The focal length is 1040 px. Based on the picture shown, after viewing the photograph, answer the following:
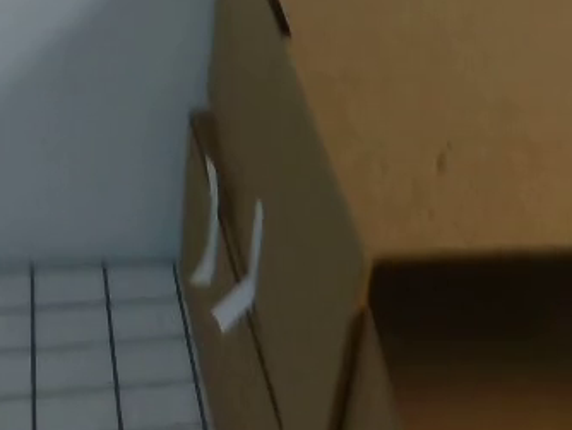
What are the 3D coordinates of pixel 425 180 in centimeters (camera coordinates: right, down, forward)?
(5.0, -1.2, 36.9)

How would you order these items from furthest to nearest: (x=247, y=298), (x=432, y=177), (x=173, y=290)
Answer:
(x=173, y=290) > (x=247, y=298) > (x=432, y=177)

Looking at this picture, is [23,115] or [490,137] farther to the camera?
[23,115]

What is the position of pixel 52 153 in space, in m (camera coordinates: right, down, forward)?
(-0.147, -0.039, 0.665)

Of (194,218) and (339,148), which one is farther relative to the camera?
(194,218)

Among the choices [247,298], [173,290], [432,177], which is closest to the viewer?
[432,177]

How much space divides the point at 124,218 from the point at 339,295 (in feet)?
1.18

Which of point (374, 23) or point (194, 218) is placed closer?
point (374, 23)

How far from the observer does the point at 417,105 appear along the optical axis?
416 mm

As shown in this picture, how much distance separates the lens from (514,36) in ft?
1.57

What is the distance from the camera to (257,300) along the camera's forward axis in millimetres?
497

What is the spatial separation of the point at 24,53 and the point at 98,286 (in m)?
0.17

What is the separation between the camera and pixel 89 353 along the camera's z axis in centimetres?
66.1

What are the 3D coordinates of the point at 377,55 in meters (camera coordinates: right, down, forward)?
(0.040, -0.070, 0.451)

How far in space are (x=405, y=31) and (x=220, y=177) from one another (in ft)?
0.51

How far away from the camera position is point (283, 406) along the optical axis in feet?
1.49

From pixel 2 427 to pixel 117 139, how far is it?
0.605ft

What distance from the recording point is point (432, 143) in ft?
1.29

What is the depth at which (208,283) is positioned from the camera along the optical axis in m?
0.62

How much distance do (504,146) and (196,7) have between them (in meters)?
0.28

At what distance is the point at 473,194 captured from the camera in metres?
0.36

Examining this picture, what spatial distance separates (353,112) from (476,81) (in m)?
0.07

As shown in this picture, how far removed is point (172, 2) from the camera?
60.9 cm
